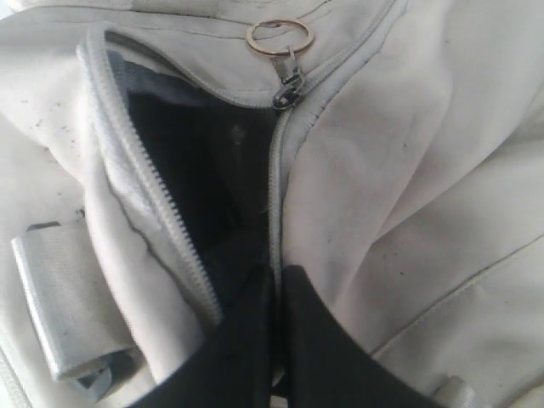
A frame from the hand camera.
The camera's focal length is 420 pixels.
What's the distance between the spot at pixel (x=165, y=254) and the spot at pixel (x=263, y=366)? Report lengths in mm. 39 mm
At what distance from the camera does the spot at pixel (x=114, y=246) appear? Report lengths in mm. 97 mm
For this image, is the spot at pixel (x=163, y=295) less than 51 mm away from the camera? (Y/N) N
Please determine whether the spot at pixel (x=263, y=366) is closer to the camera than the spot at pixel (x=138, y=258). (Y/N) Y
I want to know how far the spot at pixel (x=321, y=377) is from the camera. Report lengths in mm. 67 mm
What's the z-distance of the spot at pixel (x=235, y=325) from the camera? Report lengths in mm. 85 mm
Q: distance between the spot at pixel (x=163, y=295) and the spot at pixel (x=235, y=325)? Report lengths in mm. 22 mm
